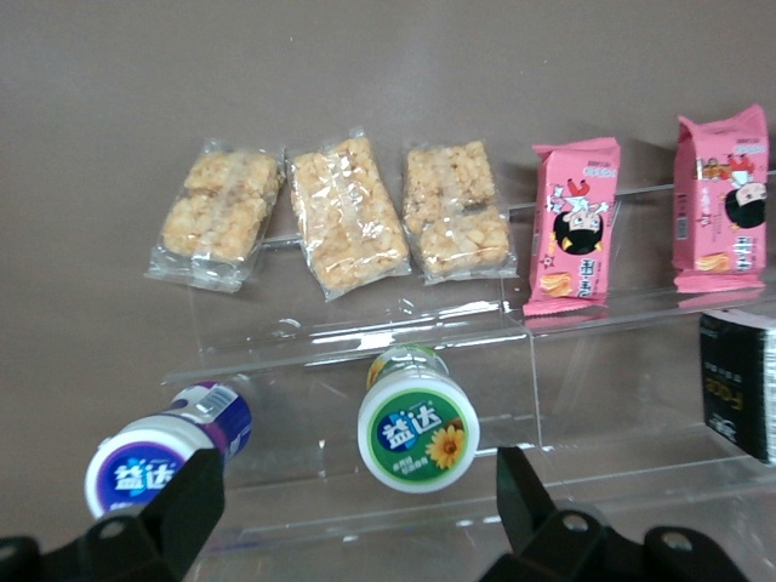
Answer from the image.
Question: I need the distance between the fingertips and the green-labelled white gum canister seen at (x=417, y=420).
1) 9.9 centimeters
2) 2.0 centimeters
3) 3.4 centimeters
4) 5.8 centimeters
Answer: 4)

